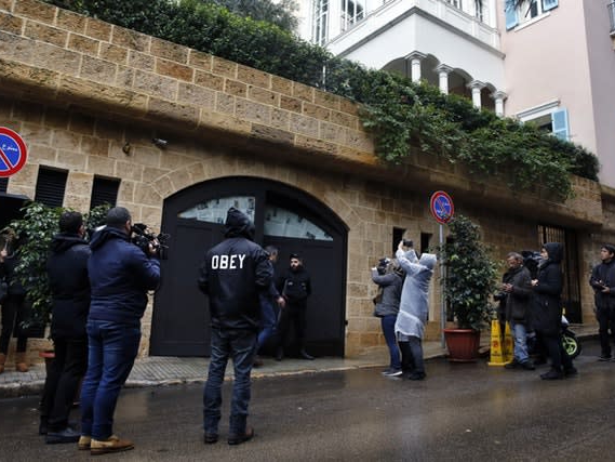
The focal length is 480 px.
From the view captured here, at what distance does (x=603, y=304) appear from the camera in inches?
319

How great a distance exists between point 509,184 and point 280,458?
9950mm

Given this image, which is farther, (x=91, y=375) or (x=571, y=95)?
(x=571, y=95)

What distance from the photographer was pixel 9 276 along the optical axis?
6.00 metres

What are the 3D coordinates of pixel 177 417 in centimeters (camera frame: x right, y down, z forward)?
(-121, 174, 449)

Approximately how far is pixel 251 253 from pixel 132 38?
526 centimetres

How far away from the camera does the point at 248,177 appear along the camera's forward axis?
863cm

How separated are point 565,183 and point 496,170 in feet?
7.70

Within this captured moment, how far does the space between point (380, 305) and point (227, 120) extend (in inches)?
152

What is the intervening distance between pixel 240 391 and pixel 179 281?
4426 millimetres

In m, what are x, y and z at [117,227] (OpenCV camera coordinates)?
(-1.50, -0.03, 3.77)

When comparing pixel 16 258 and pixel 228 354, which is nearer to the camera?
pixel 228 354

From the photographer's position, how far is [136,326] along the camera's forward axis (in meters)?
3.63

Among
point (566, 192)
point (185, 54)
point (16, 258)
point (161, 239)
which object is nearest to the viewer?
point (161, 239)

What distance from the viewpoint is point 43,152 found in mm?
6997

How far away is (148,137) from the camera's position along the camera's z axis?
307 inches

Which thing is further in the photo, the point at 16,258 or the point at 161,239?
the point at 16,258

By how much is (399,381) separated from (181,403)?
2.84 meters

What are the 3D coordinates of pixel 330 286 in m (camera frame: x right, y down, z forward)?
(0.44, 1.08, 9.42)

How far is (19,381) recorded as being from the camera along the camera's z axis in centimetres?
552

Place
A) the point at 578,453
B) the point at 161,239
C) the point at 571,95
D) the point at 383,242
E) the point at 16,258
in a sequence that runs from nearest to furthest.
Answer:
the point at 578,453 → the point at 161,239 → the point at 16,258 → the point at 383,242 → the point at 571,95

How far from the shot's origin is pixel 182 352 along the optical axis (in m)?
7.62

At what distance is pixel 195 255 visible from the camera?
7.96 meters
